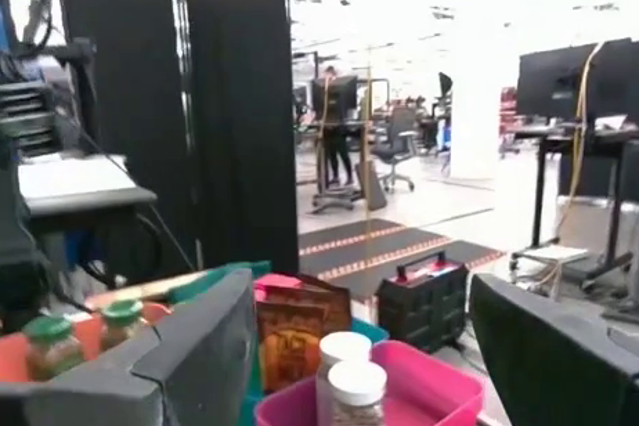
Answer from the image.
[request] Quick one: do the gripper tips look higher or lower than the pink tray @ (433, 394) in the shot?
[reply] higher
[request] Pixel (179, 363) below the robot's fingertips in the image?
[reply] yes
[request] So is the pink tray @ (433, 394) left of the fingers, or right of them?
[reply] right
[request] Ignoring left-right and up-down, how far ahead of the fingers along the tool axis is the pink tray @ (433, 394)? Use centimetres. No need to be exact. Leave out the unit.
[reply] 27
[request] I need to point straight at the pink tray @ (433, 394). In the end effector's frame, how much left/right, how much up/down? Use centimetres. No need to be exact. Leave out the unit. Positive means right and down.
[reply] 10, 28
